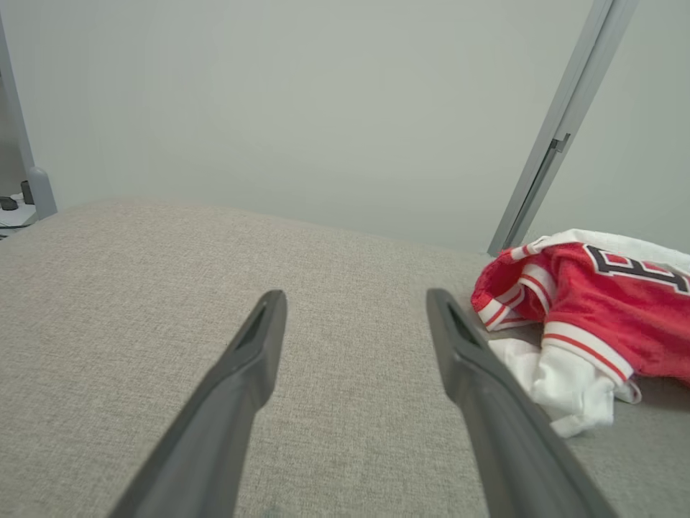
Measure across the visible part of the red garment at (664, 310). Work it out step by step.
Physical size: about 7.1 cm
Opposite edges: (644, 375), (677, 273)
Size in pixels = sqrt((677 - 644)^2 + (375 - 273)^2) = 107 px
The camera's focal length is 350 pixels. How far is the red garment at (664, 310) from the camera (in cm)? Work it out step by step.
Depth = focal length * physical size / size in pixels = 350 * 7.1 / 107 = 23.2 cm
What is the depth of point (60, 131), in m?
0.680
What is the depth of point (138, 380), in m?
0.204
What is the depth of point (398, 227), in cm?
75.5
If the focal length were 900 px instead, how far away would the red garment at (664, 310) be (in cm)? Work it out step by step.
Depth = focal length * physical size / size in pixels = 900 * 7.1 / 107 = 59.7 cm
